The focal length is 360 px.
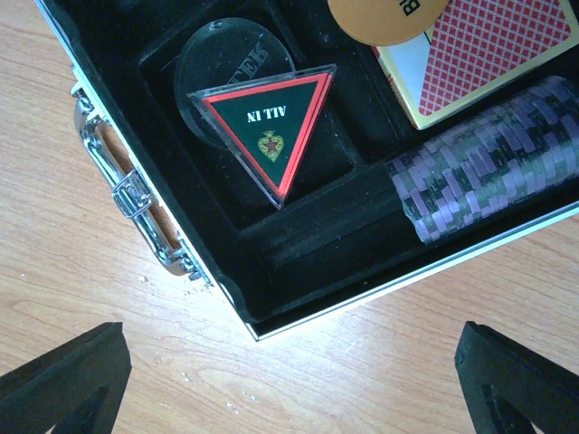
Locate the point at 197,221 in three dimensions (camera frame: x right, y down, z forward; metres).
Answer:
(-0.044, 0.002, 0.171)

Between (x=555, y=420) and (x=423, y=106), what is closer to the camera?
(x=555, y=420)

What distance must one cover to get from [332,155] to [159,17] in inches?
4.22

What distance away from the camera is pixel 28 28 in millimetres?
199

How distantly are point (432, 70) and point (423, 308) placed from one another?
12.4 cm

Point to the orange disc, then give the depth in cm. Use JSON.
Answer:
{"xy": [384, 18], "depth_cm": 13.7}

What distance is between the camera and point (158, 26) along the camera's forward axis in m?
0.171

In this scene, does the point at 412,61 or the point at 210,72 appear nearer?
the point at 412,61

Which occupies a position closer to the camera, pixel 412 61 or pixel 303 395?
pixel 412 61

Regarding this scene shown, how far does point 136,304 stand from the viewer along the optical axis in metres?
0.236

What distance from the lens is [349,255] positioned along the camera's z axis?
0.179 meters

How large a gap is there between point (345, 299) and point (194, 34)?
0.145 metres

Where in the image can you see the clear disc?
(217, 54)

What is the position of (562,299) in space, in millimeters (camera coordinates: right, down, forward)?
(139, 42, 179)

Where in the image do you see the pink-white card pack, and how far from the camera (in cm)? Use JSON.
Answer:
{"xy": [488, 54], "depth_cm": 13.6}

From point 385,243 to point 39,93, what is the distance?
217mm

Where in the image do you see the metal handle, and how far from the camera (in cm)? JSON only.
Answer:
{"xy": [127, 194], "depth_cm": 19.9}

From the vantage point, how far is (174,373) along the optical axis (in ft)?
0.801

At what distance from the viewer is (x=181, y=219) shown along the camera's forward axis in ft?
0.554

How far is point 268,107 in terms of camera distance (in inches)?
6.46

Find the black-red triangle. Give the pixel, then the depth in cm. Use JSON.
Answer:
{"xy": [271, 127], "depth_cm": 16.6}

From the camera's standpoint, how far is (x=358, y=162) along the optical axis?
162 mm
